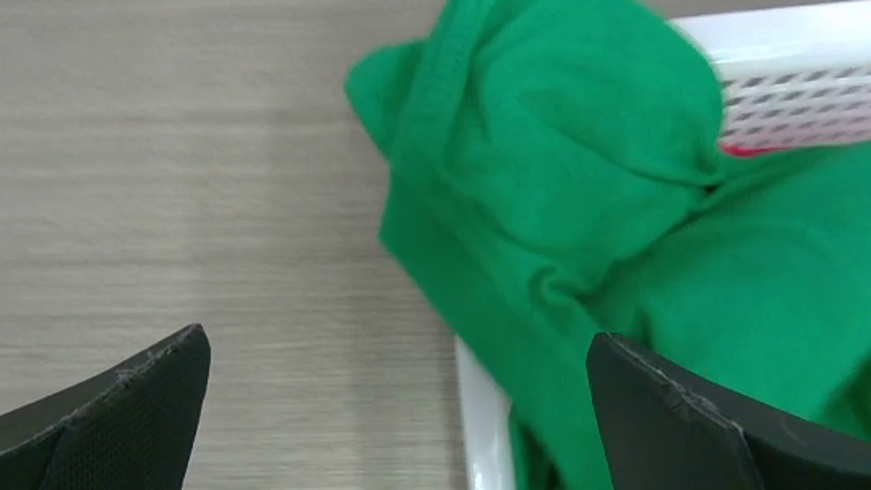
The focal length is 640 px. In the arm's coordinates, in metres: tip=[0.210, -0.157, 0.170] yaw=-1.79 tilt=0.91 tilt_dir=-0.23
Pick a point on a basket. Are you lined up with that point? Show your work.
Basket: pixel (829, 72)
Where the gripper would land, going straight down: (403, 317)
Gap right in the image ≈ 0.139 m
Gap up in the image ≈ 0.084 m
Image right, in the arm's axes = (cos(yaw), sin(yaw)) = (cos(-1.79), sin(-1.79)) = (-0.217, -0.976)
Image up, in the arm's axes = (-sin(yaw), cos(yaw)) = (0.976, -0.217)
Move = gap right × image right + gap up × image up = 0.139 × (-0.217, -0.976) + 0.084 × (0.976, -0.217) = (0.052, -0.154) m
Target = tip + move = (0.210, -0.157) + (0.052, -0.154) = (0.262, -0.311) m
Distance to move = √(0.052² + (-0.154)²) = 0.163 m
Lined up (within 0.02 m)? 0.163 ≥ 0.02, so no
